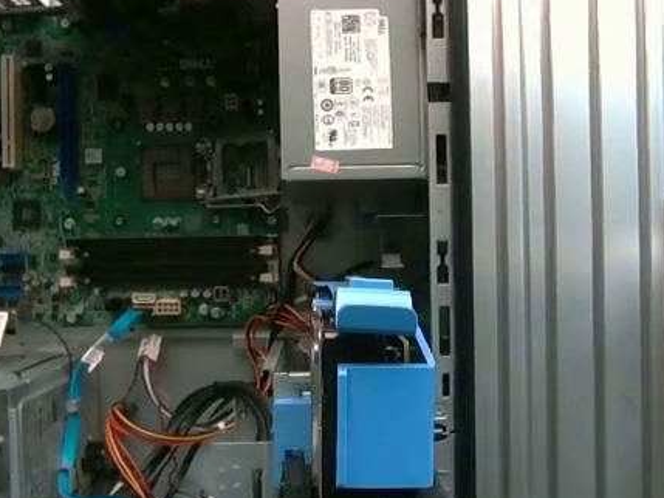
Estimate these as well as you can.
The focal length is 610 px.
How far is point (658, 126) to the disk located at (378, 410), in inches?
19
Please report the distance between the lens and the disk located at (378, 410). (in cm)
12
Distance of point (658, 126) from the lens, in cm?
50
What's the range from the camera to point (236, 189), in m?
0.47
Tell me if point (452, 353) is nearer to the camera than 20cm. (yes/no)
No.
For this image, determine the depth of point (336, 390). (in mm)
125
